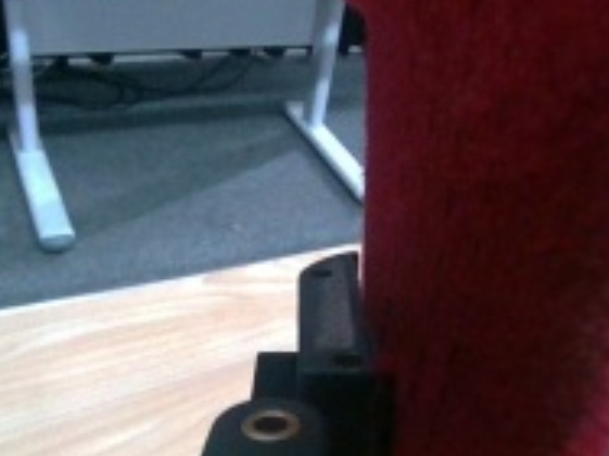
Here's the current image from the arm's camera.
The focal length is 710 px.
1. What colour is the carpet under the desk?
Dark grey
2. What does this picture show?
A black gripper part is beside a large red fabric surface, with a pale wood-look floor, a grey carpet and the legs of a desk beyond.
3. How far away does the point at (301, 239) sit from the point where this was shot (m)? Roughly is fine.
1.6 m
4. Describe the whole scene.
A large red fabric surface fills the right side of the view, with black gripper parts next to it at the bottom. To the left, a light wood-look floor meets a dark grey carpet. A desk or table with pale metal legs stands on the carpet, and dark cables lie on the floor behind it.
